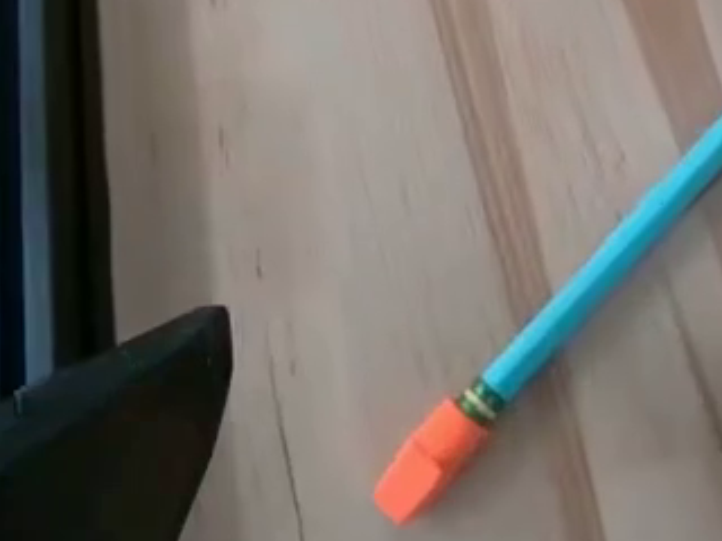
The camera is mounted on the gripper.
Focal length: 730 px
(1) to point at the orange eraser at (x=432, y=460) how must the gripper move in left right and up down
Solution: 1.4 centimetres to the left; 3.4 centimetres down
